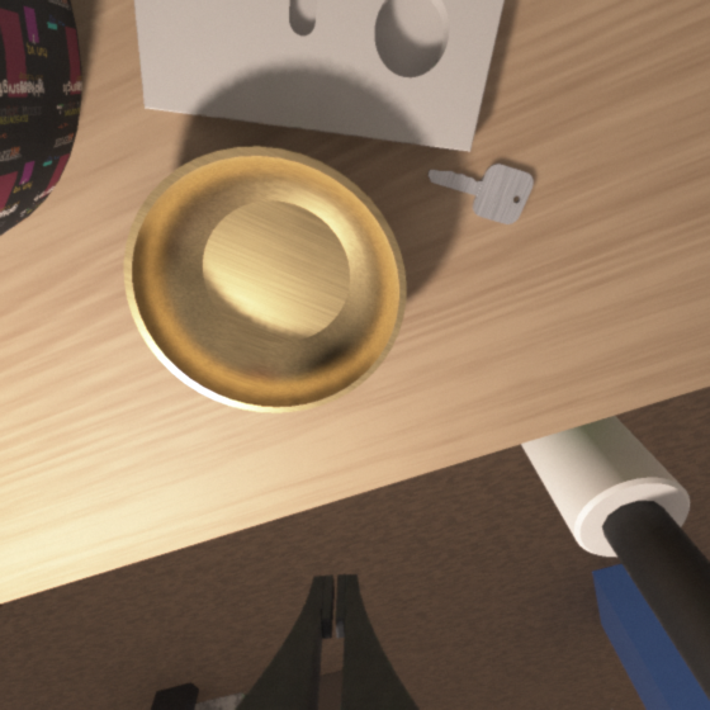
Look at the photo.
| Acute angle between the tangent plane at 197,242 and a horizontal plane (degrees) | 31 |
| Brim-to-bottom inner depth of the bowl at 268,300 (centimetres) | 3.6 |
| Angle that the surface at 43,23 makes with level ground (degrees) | 82 |
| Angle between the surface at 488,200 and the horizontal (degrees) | 0 |
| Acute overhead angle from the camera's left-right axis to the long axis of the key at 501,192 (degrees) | 16 |
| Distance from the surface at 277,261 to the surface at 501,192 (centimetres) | 12.9 |
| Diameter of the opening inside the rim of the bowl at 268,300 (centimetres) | 13.1 |
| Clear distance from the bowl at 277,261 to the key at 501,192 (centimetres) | 3.9 |
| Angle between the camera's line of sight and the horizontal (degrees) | 61 |
